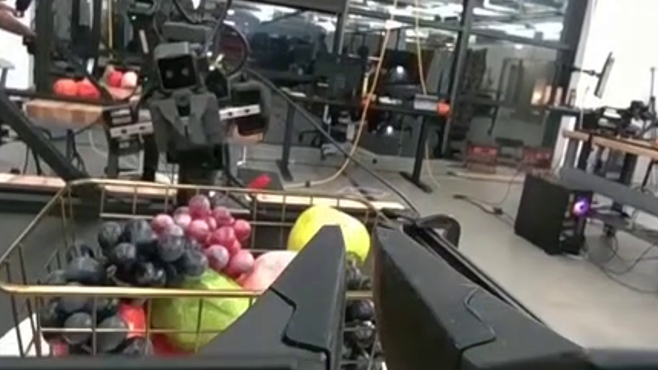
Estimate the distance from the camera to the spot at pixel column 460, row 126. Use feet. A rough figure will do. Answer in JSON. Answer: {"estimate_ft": 16}
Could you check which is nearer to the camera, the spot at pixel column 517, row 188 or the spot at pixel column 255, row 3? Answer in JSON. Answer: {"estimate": "spot at pixel column 255, row 3"}
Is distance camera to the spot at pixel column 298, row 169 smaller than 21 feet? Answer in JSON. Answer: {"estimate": true}
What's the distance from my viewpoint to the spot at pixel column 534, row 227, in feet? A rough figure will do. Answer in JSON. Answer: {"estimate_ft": 12}
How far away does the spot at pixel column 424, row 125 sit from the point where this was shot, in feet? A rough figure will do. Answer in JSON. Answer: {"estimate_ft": 14}
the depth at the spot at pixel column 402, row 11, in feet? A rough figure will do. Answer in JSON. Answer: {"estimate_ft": 14}
